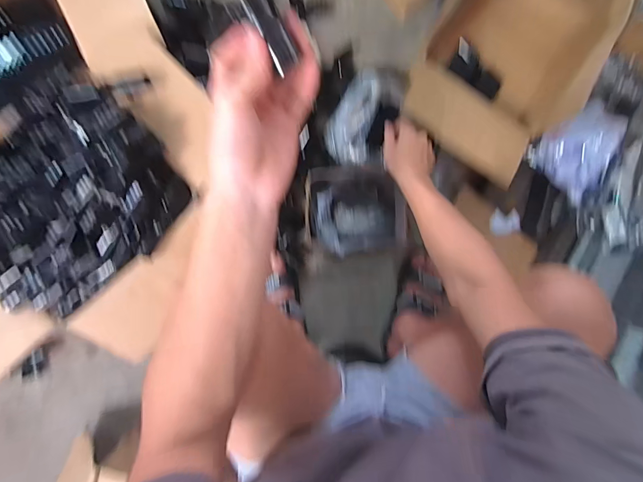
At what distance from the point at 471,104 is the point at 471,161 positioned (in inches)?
4.59

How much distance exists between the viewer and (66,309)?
0.671 meters

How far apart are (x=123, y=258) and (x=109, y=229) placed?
56 millimetres

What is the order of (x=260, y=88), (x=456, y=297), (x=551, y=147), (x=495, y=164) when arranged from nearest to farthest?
(x=260, y=88) → (x=456, y=297) → (x=495, y=164) → (x=551, y=147)

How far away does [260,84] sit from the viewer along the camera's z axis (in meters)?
0.280

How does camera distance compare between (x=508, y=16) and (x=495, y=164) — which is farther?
(x=508, y=16)

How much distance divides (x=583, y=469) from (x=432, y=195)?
1.231ft

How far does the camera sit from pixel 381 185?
783mm

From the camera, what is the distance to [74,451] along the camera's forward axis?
0.785 metres

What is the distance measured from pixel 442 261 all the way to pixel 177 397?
0.345m

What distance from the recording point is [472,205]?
77.5cm

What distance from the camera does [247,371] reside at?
36.2cm

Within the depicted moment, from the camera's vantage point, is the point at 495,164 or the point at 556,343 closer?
the point at 556,343

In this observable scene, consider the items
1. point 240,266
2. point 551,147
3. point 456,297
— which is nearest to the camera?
point 240,266

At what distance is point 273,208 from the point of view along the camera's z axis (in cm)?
31.5

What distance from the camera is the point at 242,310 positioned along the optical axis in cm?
32.5

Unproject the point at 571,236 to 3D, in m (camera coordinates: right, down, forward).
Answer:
(0.579, -0.013, 0.782)

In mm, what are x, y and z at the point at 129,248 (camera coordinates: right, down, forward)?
(-314, 8, 637)

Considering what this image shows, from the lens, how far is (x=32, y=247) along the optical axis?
60.2 centimetres

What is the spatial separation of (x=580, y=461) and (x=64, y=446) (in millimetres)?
924

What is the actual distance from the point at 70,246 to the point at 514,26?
3.276 ft

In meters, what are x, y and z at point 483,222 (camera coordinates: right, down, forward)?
(0.372, -0.045, 0.791)

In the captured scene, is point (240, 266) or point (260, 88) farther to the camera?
point (240, 266)
